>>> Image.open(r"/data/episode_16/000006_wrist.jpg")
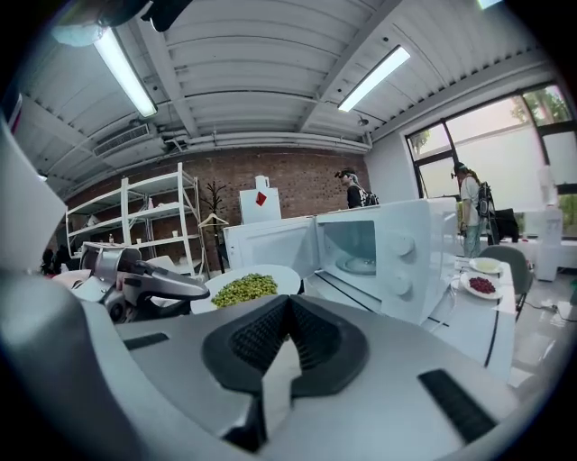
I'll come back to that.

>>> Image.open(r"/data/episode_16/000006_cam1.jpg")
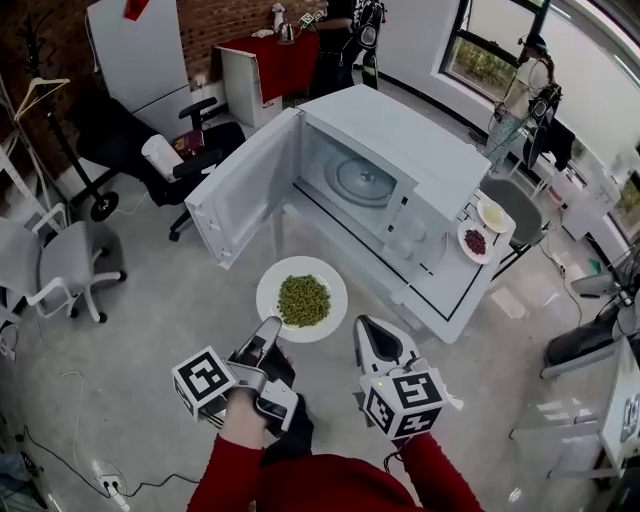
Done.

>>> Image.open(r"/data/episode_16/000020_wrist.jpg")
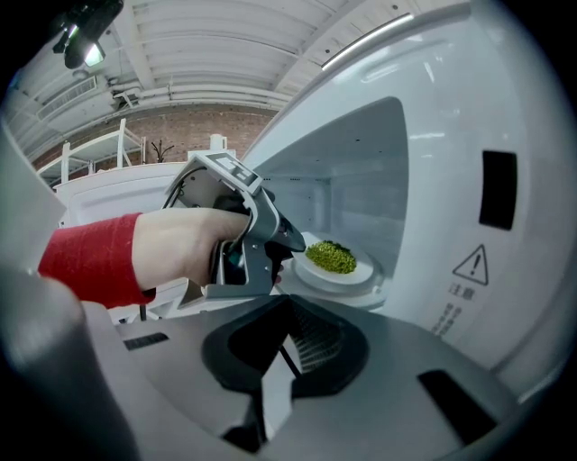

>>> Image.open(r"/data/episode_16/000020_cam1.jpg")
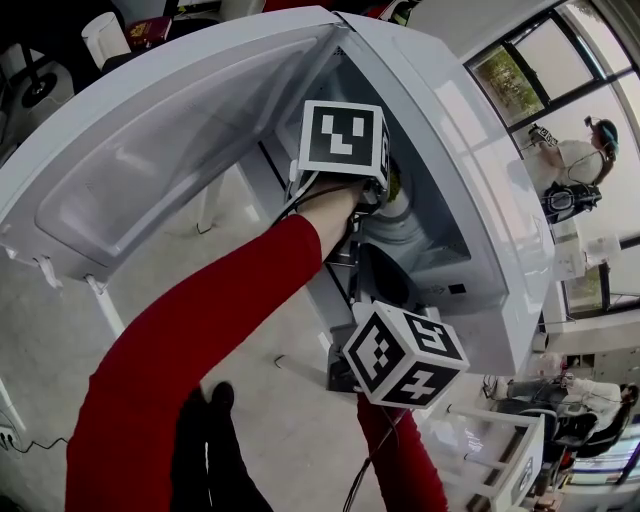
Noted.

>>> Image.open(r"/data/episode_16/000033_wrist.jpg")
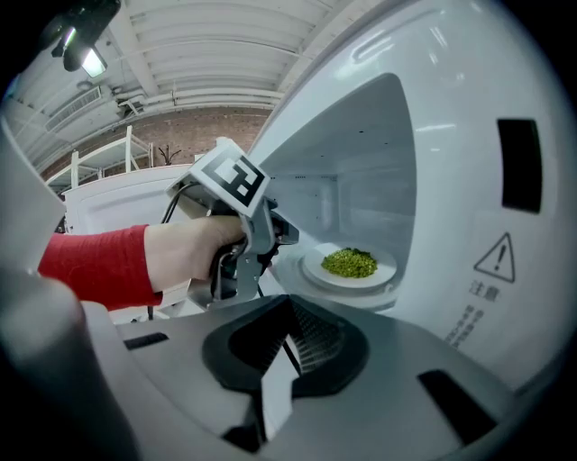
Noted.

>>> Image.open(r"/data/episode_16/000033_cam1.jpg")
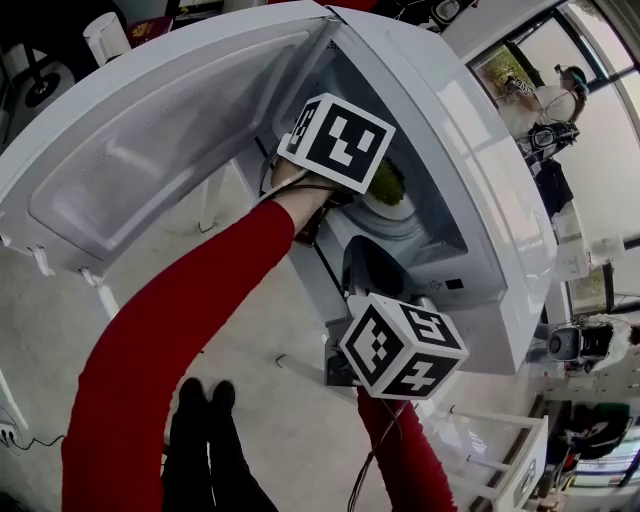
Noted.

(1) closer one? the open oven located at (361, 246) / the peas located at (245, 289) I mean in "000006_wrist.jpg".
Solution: peas
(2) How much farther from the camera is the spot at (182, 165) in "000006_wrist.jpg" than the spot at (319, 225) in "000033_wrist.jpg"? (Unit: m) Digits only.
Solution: 1.49
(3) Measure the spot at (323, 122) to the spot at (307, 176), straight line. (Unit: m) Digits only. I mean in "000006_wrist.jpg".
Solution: 1.10
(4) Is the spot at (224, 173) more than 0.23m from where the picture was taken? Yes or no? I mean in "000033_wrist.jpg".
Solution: no
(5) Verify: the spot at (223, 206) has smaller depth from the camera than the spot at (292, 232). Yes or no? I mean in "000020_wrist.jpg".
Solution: yes
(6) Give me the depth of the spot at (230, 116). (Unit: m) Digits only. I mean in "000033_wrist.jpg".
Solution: 1.62
